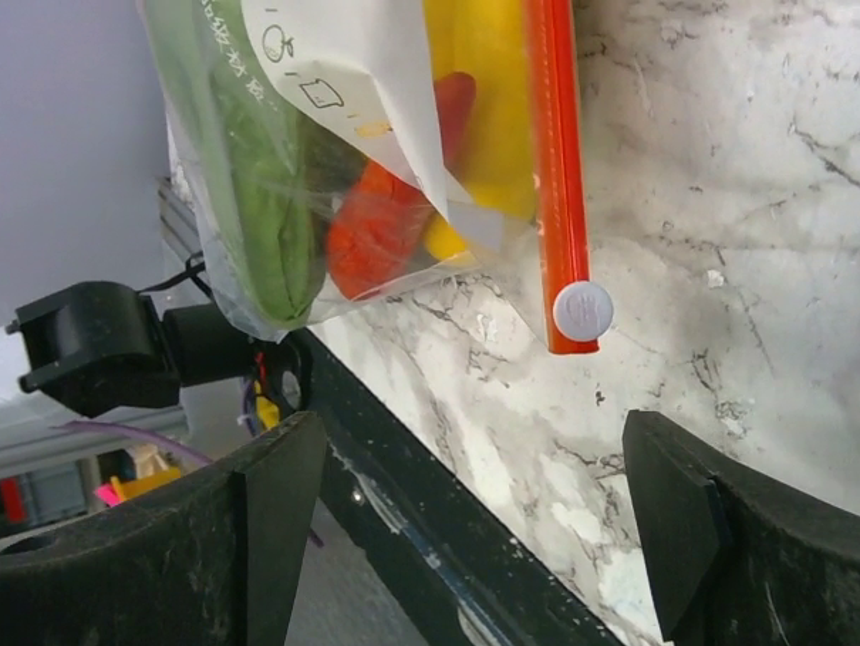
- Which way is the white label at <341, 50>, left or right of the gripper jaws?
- left
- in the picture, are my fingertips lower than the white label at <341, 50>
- yes
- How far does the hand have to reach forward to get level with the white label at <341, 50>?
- approximately 2.6 in
